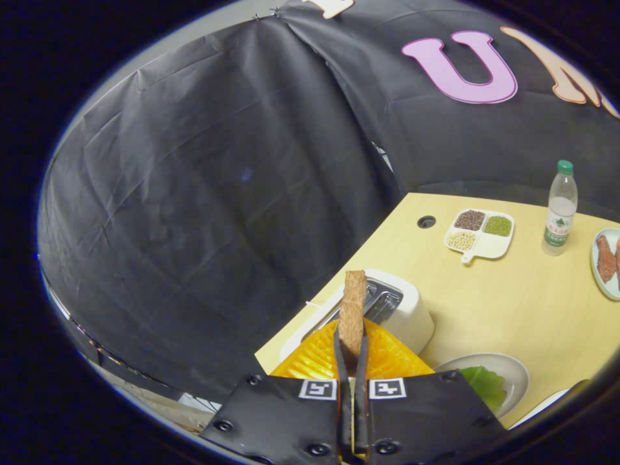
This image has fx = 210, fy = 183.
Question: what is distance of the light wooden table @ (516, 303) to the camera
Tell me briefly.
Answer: 8.0 inches, roughly.

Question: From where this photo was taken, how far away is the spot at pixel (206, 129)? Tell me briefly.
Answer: Maybe 20.7 inches.

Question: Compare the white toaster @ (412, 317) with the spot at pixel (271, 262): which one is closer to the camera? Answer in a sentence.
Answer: The white toaster @ (412, 317) is closer to the camera.

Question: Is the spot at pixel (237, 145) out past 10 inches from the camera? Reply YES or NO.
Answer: YES

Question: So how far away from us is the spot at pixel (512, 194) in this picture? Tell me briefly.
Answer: Estimated at 15.3 inches.

